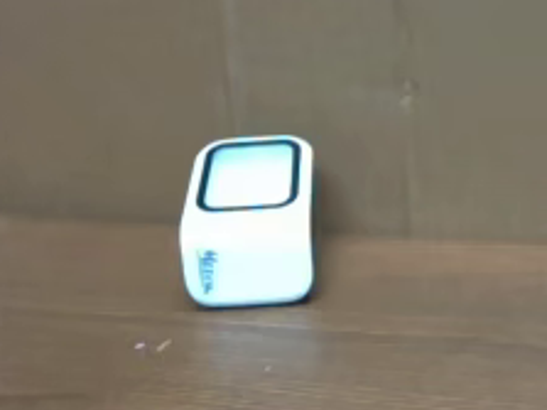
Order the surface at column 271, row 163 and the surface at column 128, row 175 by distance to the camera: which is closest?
the surface at column 271, row 163
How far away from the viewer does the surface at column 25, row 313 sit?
599 millimetres
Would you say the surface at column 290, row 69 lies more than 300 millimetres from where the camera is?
yep
